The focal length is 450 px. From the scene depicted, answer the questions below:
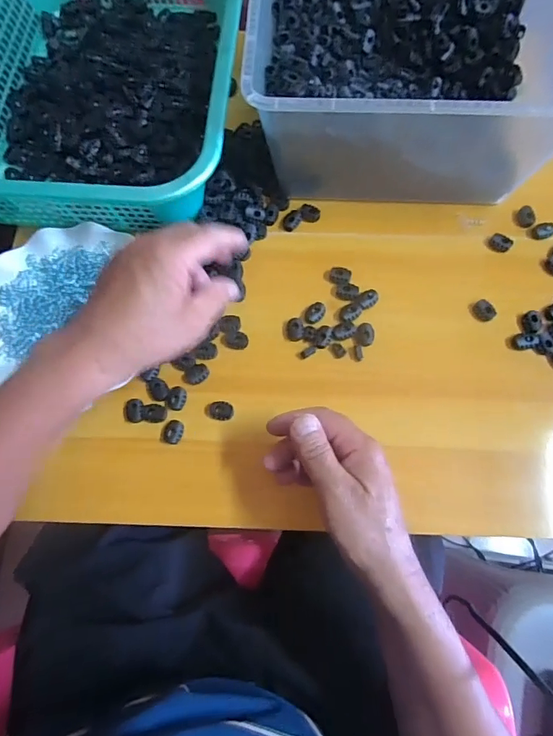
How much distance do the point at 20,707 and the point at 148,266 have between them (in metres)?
0.431

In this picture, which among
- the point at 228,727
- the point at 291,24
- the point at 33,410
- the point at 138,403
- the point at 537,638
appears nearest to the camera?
the point at 33,410

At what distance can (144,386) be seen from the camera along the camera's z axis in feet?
1.425

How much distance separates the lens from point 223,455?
41.0 centimetres

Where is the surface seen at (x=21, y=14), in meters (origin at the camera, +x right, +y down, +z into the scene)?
(-0.302, -0.420, 0.545)

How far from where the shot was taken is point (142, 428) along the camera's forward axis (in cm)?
42.1

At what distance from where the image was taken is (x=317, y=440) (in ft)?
1.039

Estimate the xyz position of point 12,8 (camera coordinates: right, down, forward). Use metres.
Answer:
(-0.306, -0.416, 0.531)

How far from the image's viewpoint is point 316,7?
1.582 feet

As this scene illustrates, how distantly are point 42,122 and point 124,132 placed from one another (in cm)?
11.5

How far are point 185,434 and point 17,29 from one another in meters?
0.524

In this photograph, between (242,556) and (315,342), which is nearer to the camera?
(315,342)

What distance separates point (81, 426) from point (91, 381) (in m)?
0.138

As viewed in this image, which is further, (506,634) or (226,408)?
(506,634)

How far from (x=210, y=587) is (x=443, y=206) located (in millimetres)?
481

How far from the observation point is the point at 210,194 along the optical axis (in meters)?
0.465

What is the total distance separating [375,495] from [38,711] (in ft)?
1.230

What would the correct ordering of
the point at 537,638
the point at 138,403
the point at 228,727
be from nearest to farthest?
1. the point at 228,727
2. the point at 138,403
3. the point at 537,638

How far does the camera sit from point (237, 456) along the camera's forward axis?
1.345 feet

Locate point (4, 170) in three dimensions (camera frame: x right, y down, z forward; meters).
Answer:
(-0.297, -0.216, 0.500)

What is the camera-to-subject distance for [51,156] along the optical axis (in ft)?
1.648

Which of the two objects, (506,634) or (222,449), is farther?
(506,634)

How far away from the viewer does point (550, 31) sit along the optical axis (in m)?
0.433
